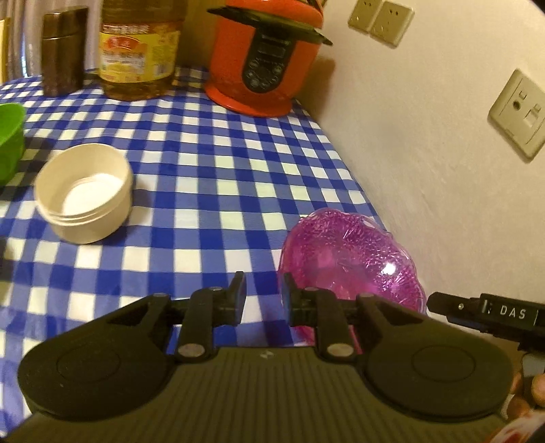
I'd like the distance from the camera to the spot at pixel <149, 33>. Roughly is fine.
0.31 meters
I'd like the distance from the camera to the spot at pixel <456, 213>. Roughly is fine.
0.27 meters
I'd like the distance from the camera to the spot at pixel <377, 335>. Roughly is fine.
0.07 meters
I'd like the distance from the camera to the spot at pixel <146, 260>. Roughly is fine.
0.24 meters
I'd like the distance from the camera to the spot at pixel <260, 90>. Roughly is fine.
0.43 meters
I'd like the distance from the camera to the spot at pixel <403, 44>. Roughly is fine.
0.32 meters
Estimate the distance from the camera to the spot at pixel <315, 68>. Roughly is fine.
0.56 meters
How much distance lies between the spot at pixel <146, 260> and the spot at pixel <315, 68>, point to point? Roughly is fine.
0.58 meters
